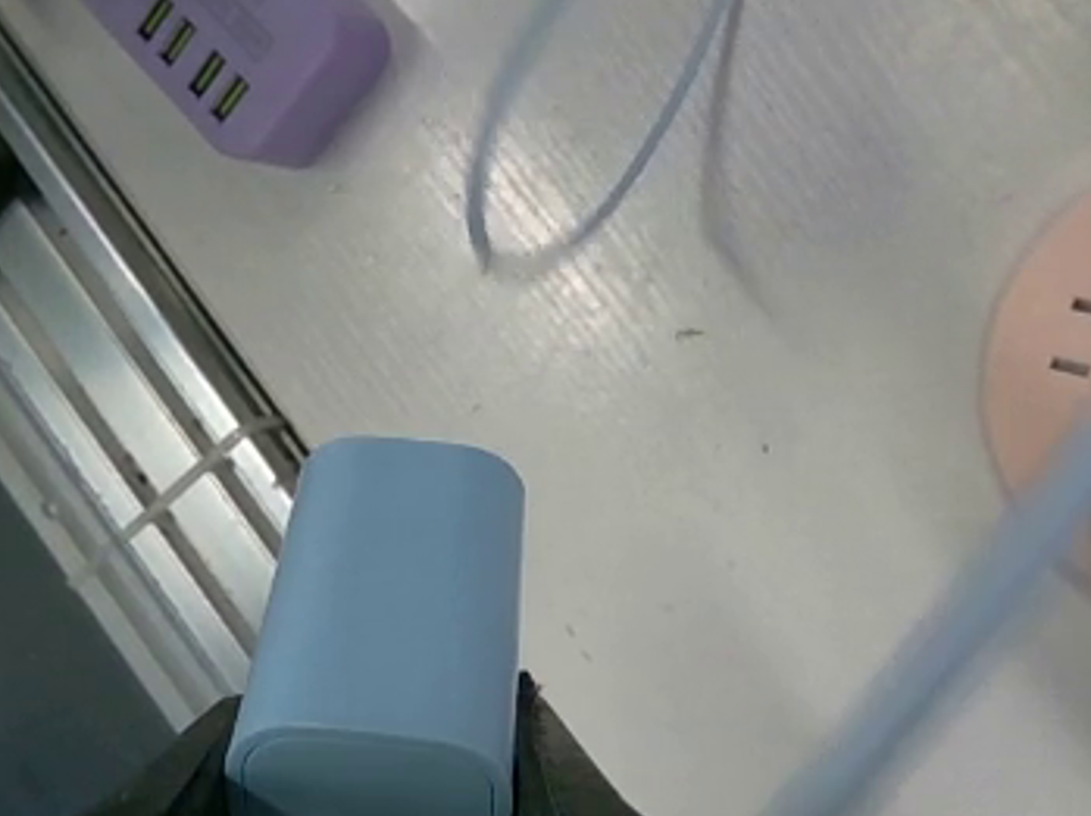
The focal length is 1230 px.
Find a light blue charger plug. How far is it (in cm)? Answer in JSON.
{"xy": [379, 708], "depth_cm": 11.3}
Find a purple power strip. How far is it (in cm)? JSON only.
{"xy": [232, 14], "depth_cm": 31.4}
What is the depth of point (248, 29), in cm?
31.4
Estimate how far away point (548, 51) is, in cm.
31.4
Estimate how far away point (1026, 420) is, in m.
0.262
